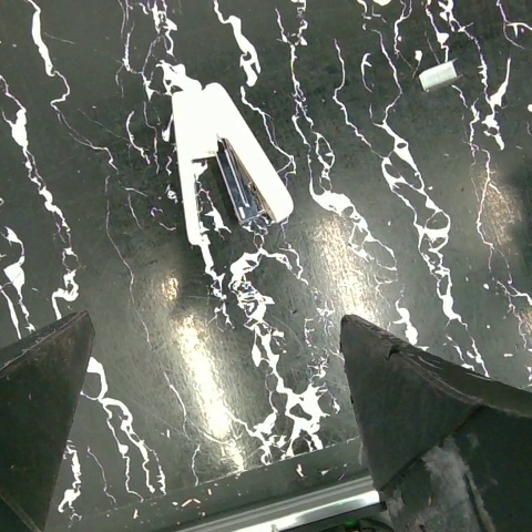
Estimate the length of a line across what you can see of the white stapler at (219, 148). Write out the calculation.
Real size ≈ 9.3 cm
Edges: (203, 89), (240, 221)
Size in the image = √((240 - 203)² + (221 - 89)²) = 137 px
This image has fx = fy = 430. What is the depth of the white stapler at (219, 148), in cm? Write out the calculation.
Distance = focal length · real size / size in the image = 430 · 9.3 / 137 = 29.2 cm
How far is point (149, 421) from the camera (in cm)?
33.0
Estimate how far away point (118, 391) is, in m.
0.33
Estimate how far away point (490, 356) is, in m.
0.32
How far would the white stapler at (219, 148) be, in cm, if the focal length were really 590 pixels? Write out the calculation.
Distance = focal length · real size / size in the image = 590 · 9.3 / 137 = 40.1 cm
